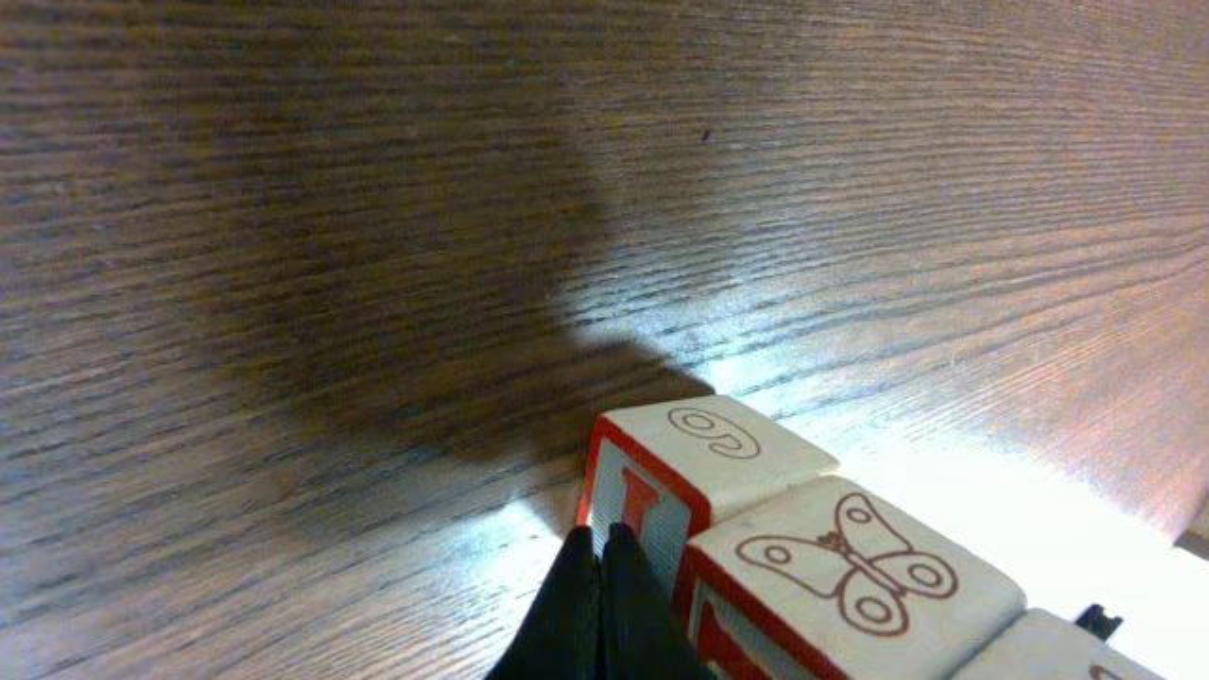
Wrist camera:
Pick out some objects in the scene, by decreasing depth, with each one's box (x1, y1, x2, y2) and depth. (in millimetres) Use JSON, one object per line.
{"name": "wooden toy block", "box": [578, 397, 839, 620], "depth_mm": 90}
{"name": "wooden toy block", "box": [684, 478, 1026, 680], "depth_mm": 74}

